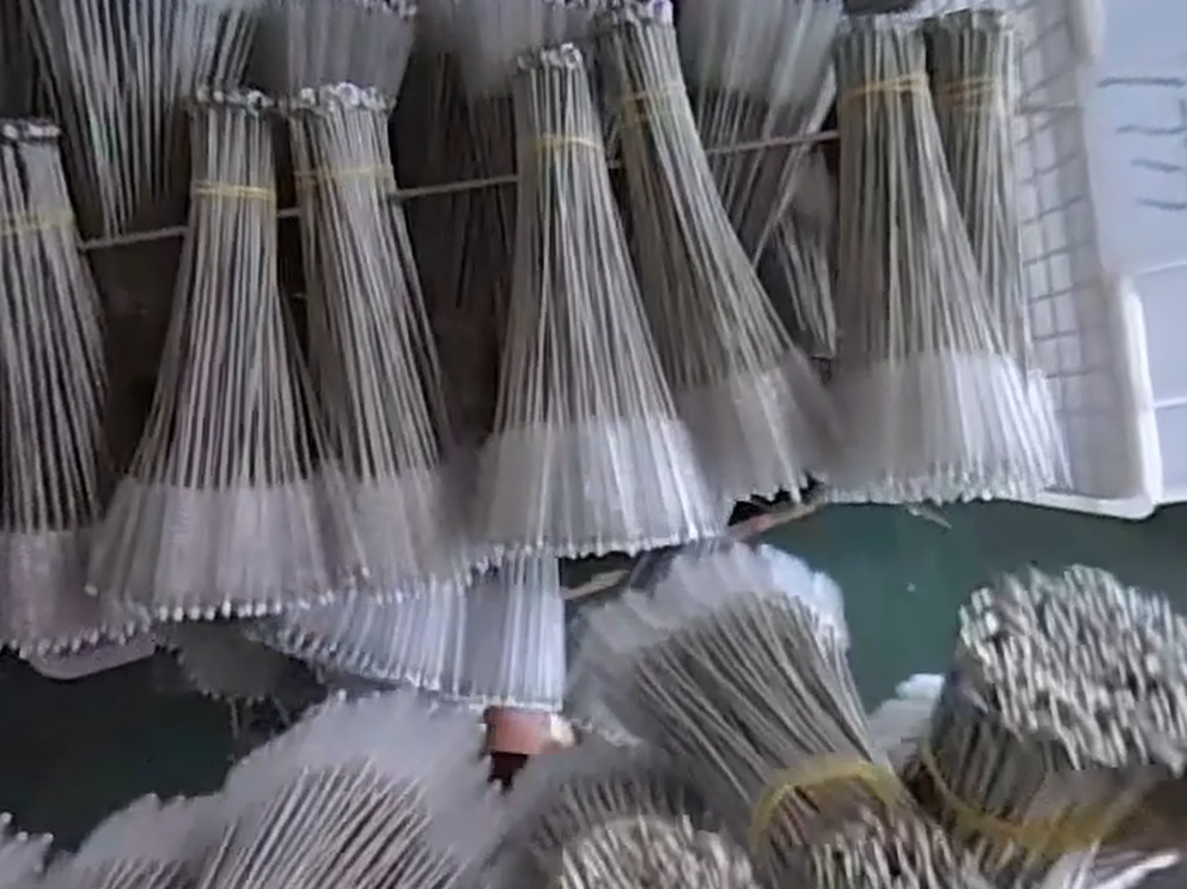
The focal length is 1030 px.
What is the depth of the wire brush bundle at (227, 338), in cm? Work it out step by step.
Endpoints: (210, 93), (210, 621)
Physical span ≈ 23.8 cm
Span in the image = 621 − 93 = 528 px
Depth = focal length × physical span ÷ span in the image = 1030 × 23.8 ÷ 528 = 46.4 cm
